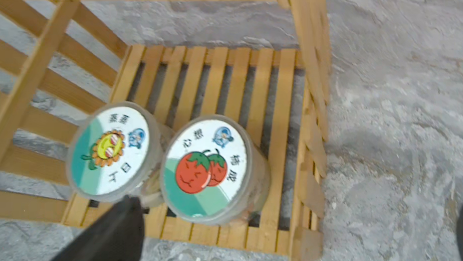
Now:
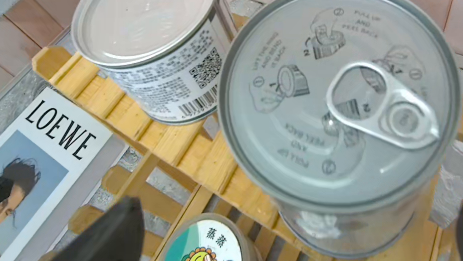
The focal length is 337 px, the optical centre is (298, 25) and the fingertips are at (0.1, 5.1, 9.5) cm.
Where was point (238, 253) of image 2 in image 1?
[143, 120]
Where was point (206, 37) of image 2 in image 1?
out of view
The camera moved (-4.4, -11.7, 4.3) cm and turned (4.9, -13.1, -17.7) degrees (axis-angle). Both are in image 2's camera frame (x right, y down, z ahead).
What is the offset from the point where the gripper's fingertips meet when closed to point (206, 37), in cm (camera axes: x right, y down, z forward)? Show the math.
Match in image 1: out of view, so can't triangulate
Estimated depth: about 16.3 cm
Right of the camera = (x - centre x) * depth / focal length = (206 - 298) * 16.3 / 337 = -4.4 cm
Down from the camera = (y - centre y) * depth / focal length = (37 - 25) * 16.3 / 337 = 0.6 cm
Offset = (right, down, depth) - fingertips = (-4.4, 0.6, 16.3) - (0.1, 5.1, 9.5) = (-4.5, -4.5, 6.8) cm
Between the fingers? no
